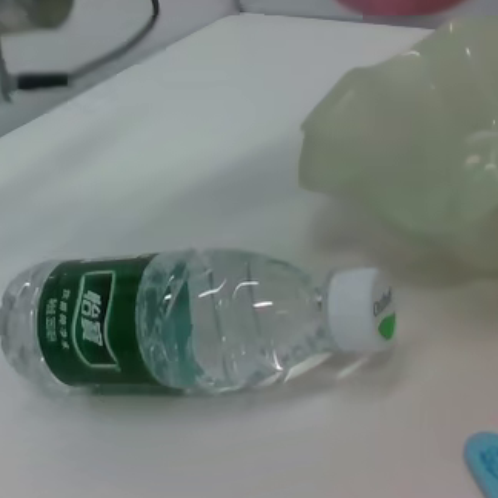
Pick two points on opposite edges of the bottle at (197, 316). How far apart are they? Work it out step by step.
True size ≈ 5.9 cm
Opposite edges: (197, 251), (197, 392)
Size in pixels = 392 - 251 = 141 px
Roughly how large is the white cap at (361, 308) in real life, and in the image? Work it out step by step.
True size ≈ 3.2 cm
Opposite edges: (361, 269), (361, 352)
Size in pixels = 352 - 269 = 83 px
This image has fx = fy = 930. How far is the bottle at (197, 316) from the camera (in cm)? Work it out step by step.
Depth = focal length · true size / size in pixels = 930 · 5.9 / 141 = 38.9 cm
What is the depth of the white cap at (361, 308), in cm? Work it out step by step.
Depth = focal length · true size / size in pixels = 930 · 3.2 / 83 = 35.9 cm
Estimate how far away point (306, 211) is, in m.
0.515
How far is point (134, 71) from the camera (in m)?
0.874
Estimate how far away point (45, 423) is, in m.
0.434
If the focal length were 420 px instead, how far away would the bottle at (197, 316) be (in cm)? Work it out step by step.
Depth = focal length · true size / size in pixels = 420 · 5.9 / 141 = 17.6 cm
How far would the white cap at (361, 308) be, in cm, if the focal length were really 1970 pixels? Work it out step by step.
Depth = focal length · true size / size in pixels = 1970 · 3.2 / 83 = 76.0 cm
